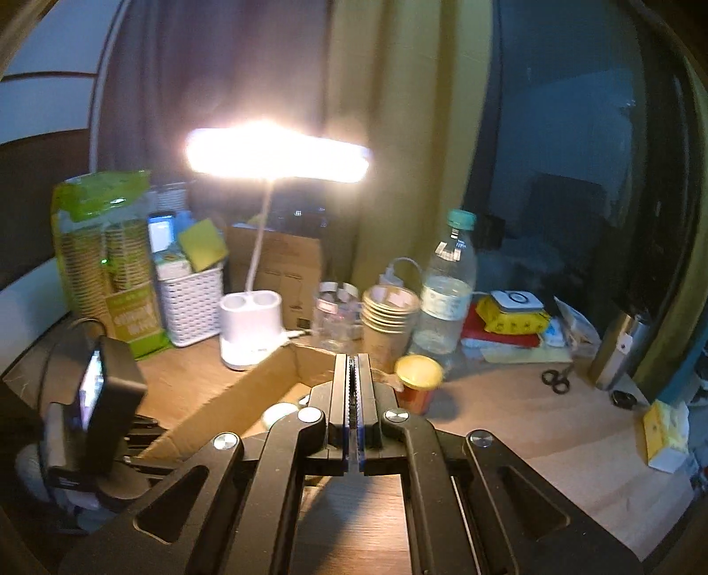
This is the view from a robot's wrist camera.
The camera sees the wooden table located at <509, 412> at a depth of thirty-one centimetres.
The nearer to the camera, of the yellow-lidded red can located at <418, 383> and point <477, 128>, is the yellow-lidded red can located at <418, 383>.
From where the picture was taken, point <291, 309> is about forty-three centimetres away.
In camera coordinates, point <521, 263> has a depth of fifty-seven centimetres.
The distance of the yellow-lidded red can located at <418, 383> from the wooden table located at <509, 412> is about seventeen centimetres.
